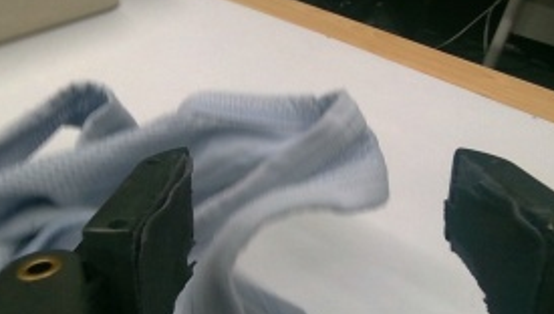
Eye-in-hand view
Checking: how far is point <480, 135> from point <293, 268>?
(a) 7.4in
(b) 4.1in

(a) 7.4in

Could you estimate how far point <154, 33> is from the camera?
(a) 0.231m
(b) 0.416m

(b) 0.416m

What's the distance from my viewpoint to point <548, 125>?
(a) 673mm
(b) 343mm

(b) 343mm

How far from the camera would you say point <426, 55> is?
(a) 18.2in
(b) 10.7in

(a) 18.2in

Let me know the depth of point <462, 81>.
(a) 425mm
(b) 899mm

(a) 425mm

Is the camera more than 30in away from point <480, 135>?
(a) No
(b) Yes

(a) No

